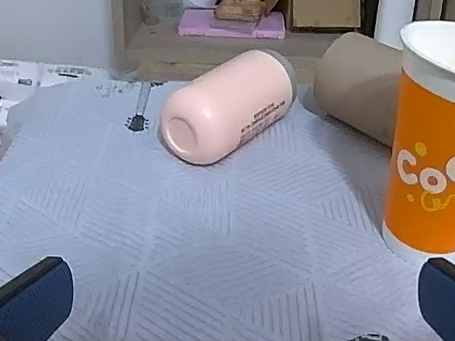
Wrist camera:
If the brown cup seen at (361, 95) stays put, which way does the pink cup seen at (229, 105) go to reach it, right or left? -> right
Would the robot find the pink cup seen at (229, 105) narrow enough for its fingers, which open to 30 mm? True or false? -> false
